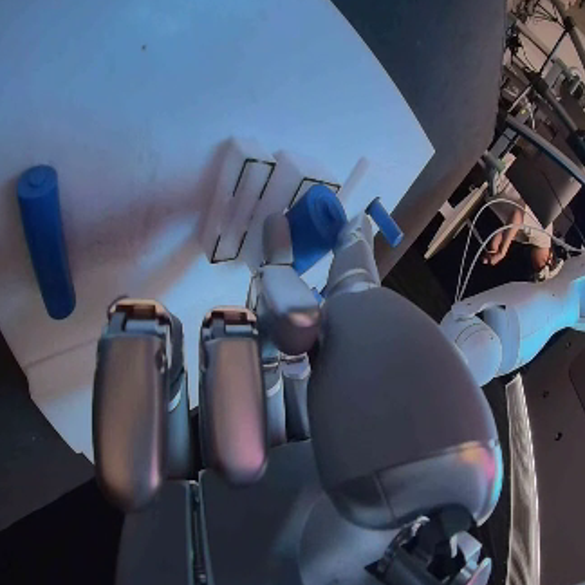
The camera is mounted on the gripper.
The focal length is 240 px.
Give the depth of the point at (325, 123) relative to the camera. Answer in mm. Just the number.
128
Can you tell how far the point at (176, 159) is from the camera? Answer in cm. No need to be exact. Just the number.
9
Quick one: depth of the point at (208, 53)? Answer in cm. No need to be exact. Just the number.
7
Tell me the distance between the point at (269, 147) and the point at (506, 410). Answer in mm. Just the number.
3074
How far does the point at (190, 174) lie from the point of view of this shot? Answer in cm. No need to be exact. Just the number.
10
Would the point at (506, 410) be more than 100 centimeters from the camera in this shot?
Yes.
